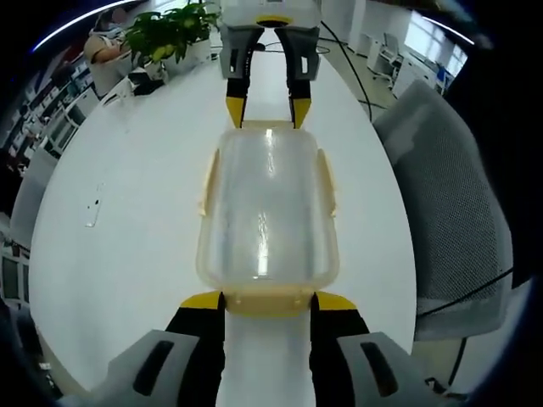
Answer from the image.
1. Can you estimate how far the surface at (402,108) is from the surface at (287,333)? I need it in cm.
about 43cm
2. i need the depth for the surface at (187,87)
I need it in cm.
about 40cm
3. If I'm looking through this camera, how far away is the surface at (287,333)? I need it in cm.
about 17cm
